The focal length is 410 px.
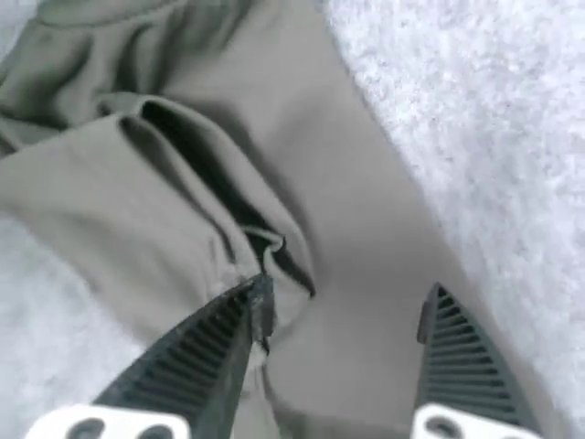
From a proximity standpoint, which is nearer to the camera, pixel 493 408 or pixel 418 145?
pixel 493 408

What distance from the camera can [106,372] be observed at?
19.3 centimetres

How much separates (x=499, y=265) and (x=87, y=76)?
194mm

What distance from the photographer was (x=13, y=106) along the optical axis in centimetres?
15.2

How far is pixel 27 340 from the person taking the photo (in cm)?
18.4

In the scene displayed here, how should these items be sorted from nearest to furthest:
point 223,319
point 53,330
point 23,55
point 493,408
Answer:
point 493,408 < point 223,319 < point 23,55 < point 53,330

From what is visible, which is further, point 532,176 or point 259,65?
point 532,176

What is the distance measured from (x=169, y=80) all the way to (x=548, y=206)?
0.572 ft

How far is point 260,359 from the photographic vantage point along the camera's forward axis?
0.617ft

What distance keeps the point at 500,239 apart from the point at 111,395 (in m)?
0.175

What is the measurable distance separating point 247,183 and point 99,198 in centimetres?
5.6

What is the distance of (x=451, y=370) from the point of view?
0.088m

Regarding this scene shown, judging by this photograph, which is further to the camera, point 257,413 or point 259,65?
point 257,413

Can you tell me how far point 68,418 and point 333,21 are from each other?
148 millimetres

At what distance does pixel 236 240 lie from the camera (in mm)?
166

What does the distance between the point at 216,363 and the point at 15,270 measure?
12.9 cm

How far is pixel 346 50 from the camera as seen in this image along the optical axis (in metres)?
0.161

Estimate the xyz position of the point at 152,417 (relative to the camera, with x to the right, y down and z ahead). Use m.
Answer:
(-0.026, 0.034, 0.072)

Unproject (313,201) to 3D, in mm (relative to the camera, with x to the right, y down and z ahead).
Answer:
(5, -8, 179)

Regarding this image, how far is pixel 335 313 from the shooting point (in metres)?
0.189

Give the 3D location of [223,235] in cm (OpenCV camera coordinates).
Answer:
(-3.1, 0.6, 16.6)

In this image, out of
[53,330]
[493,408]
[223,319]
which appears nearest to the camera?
[493,408]

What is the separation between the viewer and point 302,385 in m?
0.194
